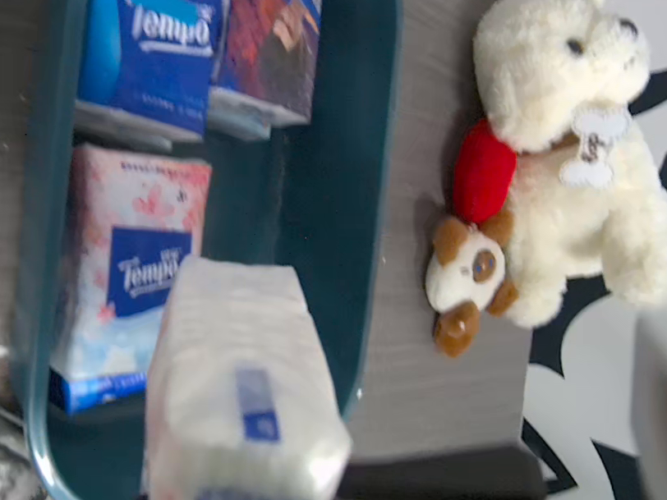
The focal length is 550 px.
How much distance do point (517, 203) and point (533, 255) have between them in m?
0.04

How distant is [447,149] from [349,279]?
0.664 ft

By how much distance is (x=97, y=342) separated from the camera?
6.78 inches

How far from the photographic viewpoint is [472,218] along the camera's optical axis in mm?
443

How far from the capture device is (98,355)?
0.17 metres

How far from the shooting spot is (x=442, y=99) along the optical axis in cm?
43.3

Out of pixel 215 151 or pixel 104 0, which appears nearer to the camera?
pixel 104 0

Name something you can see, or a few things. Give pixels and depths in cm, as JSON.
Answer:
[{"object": "storage box", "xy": [379, 100], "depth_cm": 27.4}, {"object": "blue packet", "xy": [153, 5], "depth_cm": 17.3}]

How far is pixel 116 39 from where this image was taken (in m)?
0.17

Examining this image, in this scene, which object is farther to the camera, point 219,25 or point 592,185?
point 592,185

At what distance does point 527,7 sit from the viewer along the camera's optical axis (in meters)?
0.42

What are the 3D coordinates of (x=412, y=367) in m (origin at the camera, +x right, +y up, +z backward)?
(0.055, -0.082, -0.448)

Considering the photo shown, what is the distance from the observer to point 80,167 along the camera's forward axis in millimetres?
168

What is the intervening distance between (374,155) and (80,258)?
15.2 cm

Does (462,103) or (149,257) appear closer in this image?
(149,257)

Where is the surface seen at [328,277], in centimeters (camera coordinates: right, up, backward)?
(-0.5, -1.2, -28.7)

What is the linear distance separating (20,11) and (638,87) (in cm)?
40.8

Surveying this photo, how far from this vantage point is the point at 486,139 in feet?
1.43
